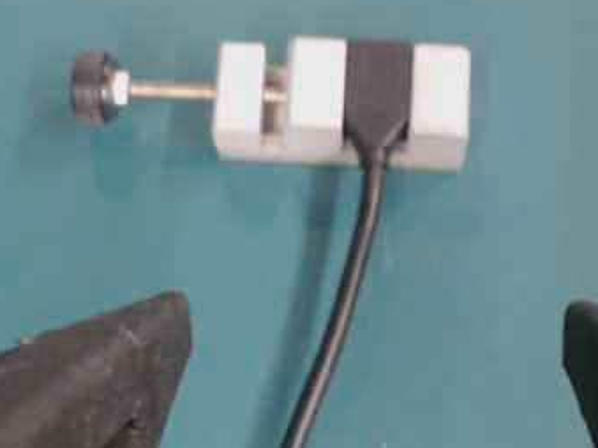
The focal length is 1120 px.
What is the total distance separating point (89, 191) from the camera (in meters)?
0.29

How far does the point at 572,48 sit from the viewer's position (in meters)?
0.29

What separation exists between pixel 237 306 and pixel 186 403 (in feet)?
0.09

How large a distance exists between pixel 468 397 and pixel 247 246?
0.216ft

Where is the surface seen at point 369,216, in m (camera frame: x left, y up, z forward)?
(-0.017, 0.002, 0.270)

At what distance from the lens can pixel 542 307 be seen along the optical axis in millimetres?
273

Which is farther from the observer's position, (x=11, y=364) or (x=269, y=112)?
(x=269, y=112)

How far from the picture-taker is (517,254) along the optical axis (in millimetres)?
278

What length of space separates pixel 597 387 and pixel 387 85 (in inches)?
5.84

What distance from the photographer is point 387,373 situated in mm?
269

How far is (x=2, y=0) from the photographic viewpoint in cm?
30.5

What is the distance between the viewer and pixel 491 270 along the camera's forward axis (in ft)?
0.91

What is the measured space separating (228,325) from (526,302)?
7.3 centimetres

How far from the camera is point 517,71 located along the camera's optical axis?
29.3 cm

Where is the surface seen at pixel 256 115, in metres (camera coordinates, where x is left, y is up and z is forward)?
(0.010, 0.026, 0.271)

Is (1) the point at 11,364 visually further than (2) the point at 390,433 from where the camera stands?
No

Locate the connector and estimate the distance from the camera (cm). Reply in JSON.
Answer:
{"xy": [344, 104], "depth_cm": 26.6}
